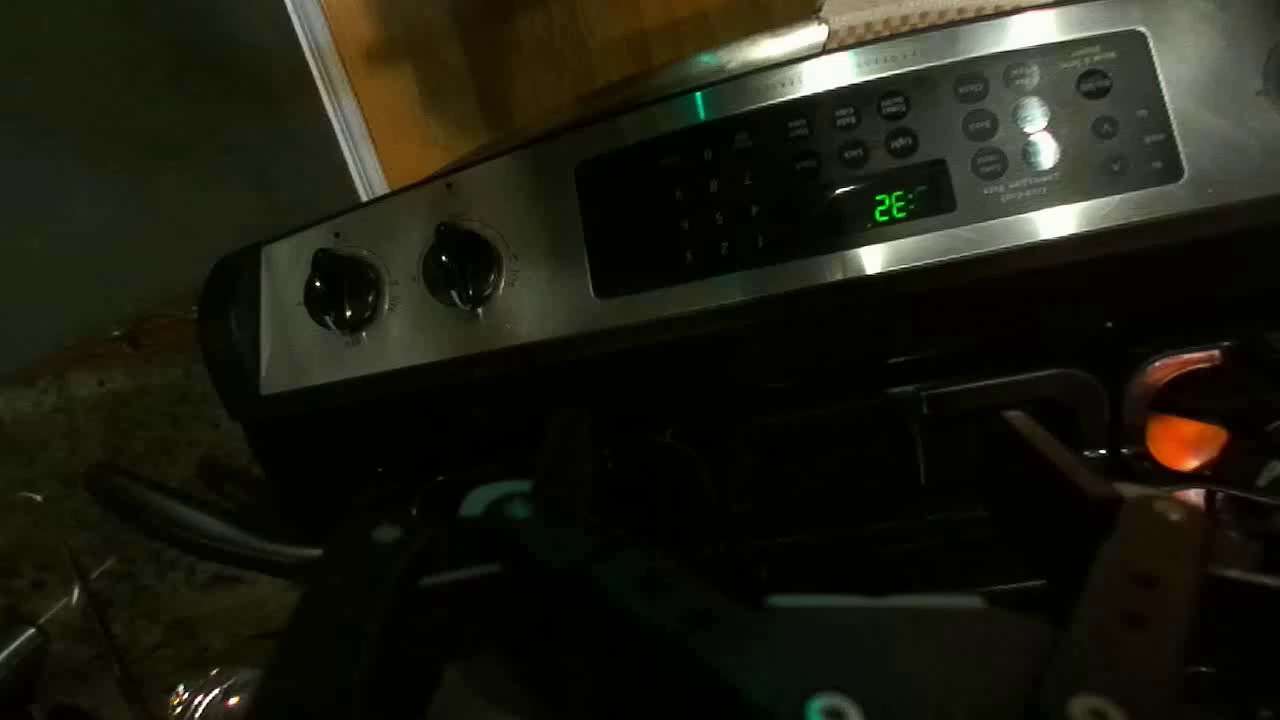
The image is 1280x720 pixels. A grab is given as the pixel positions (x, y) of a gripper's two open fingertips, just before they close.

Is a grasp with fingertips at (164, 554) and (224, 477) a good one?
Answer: Yes

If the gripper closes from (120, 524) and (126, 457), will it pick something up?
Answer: No

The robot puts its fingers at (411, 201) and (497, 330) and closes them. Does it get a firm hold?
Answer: No

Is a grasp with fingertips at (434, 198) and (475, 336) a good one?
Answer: Yes

